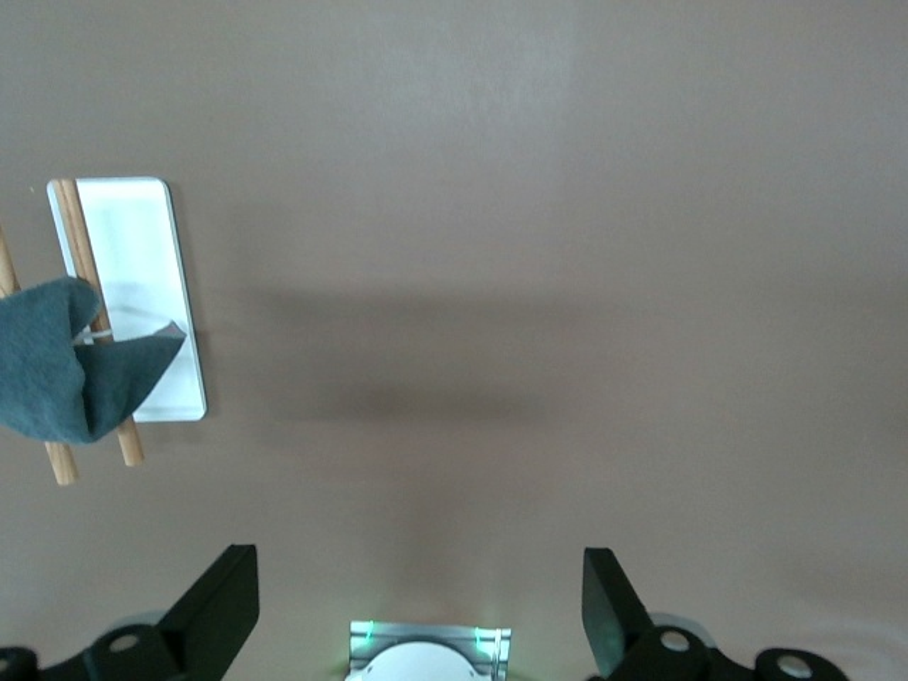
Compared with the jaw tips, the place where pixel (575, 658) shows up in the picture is lower.
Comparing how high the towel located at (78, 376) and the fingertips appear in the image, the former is higher.
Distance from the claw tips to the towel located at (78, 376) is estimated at 13.3 inches.
